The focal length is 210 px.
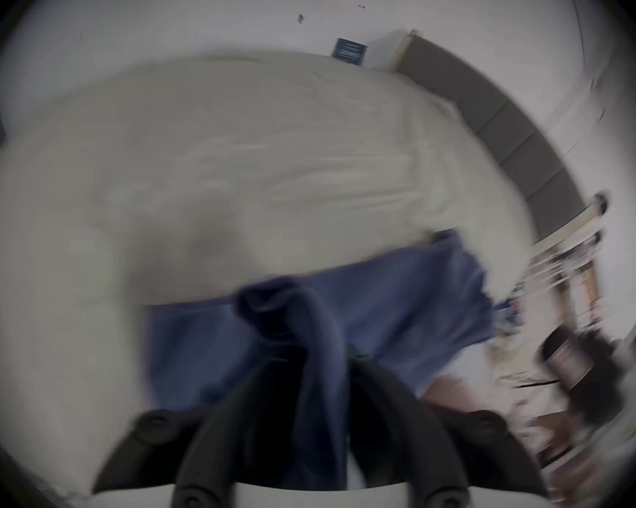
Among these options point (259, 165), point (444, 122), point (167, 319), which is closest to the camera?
point (167, 319)

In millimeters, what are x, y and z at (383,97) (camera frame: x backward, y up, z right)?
(-523, 498, 207)

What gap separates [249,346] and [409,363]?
16.2 cm

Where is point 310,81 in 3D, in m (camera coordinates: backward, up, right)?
(-0.427, 0.455, -0.019)

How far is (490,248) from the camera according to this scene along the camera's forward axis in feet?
1.285

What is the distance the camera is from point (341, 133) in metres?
0.344

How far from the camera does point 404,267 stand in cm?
21.8

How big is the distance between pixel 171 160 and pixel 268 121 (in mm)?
171

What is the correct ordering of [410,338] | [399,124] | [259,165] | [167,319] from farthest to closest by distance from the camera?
[399,124] > [259,165] > [410,338] > [167,319]

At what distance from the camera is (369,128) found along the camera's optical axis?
0.390m

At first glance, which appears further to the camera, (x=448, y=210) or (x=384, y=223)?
(x=448, y=210)

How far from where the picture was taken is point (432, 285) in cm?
21.8

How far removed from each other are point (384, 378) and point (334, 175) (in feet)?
0.897

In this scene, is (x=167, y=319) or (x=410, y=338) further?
(x=410, y=338)

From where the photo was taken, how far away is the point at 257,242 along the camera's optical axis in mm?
208

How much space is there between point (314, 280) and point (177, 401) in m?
0.170

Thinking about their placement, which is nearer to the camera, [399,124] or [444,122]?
[399,124]

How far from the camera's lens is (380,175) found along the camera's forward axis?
0.330 metres

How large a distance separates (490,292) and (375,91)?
0.662 metres

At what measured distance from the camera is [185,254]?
0.175 metres

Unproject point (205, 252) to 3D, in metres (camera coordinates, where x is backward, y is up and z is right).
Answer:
(-0.184, 0.002, -0.109)

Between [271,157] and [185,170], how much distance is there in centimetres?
11.5

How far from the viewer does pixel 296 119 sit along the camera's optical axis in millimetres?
321
